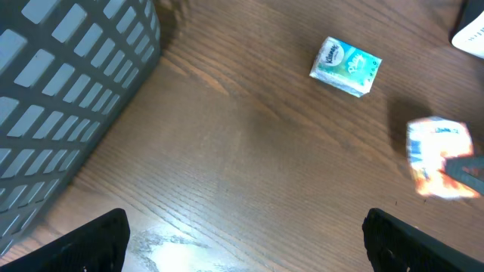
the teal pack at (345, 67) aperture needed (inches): 2
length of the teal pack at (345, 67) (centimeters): 8
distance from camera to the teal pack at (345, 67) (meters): 0.31
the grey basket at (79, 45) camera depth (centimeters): 18
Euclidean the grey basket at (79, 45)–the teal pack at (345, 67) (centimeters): 28
